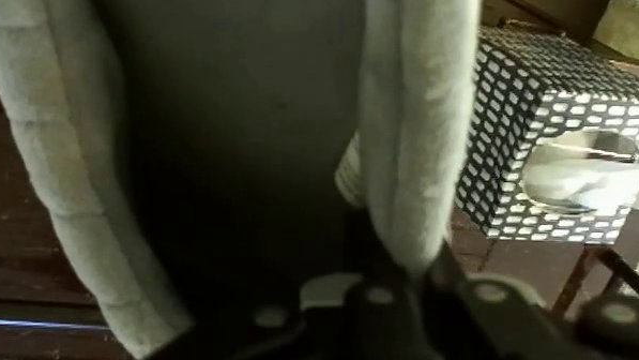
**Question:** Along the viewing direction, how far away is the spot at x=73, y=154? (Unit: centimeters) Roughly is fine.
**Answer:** 14

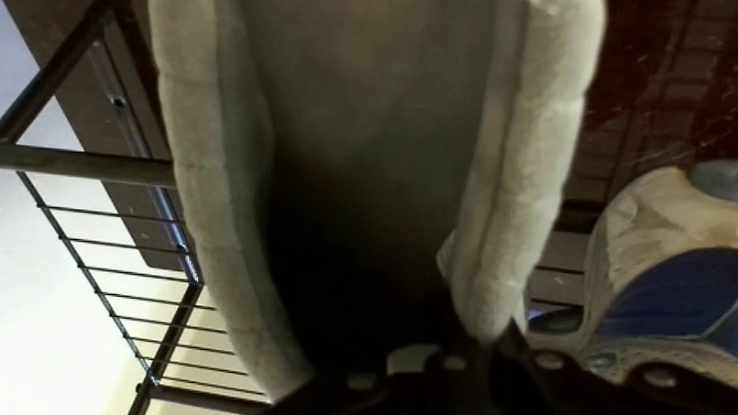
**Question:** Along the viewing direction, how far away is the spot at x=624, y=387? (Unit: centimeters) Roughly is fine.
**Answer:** 12

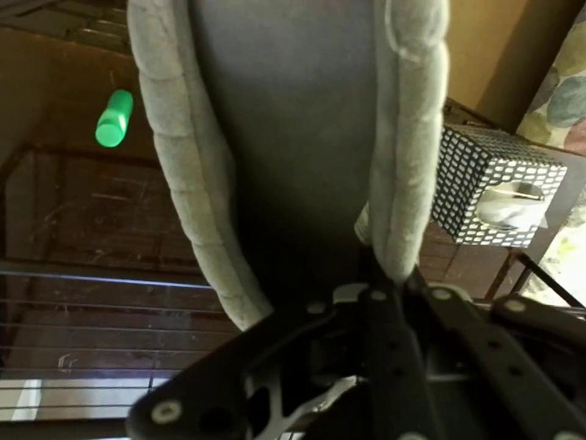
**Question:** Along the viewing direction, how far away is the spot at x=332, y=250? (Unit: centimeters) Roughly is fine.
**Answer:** 16

